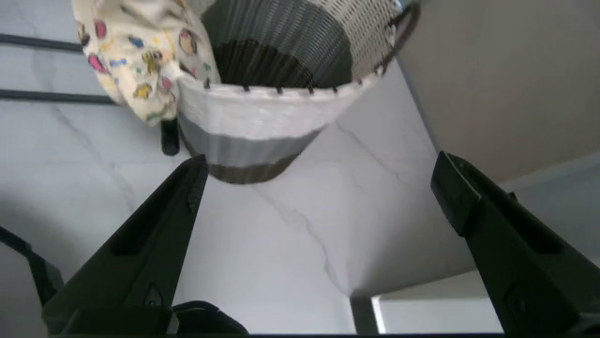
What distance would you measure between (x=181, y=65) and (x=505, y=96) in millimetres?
1026

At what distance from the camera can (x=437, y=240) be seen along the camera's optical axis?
999 millimetres

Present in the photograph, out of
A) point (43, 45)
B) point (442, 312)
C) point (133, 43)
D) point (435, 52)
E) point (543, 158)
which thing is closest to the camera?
point (133, 43)

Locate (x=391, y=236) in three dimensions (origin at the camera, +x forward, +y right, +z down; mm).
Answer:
(924, 285, 202)

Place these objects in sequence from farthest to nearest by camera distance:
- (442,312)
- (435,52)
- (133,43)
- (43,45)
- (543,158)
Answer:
(435,52), (543,158), (43,45), (442,312), (133,43)

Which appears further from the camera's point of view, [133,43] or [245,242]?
[245,242]

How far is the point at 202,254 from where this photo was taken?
683mm

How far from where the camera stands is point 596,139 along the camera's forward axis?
0.80m

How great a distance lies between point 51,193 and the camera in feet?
1.98

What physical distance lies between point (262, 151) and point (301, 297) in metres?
0.40

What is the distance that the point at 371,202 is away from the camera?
93.9cm

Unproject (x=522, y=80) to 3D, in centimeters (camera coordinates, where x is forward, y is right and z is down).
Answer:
(92.5, 69.6, -27.8)

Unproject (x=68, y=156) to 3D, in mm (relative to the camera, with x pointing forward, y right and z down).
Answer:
(638, -490, -29)

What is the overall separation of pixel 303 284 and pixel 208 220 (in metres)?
0.28

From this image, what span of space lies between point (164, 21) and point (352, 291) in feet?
2.42

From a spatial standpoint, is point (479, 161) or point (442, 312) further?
point (479, 161)

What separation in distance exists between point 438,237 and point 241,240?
67.0cm

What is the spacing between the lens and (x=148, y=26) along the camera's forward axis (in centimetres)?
31.5

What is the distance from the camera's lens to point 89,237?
1.988 ft

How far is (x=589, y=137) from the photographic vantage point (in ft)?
2.65

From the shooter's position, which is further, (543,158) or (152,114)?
(543,158)

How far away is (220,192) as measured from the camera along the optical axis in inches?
29.56

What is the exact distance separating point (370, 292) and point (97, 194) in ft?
2.33
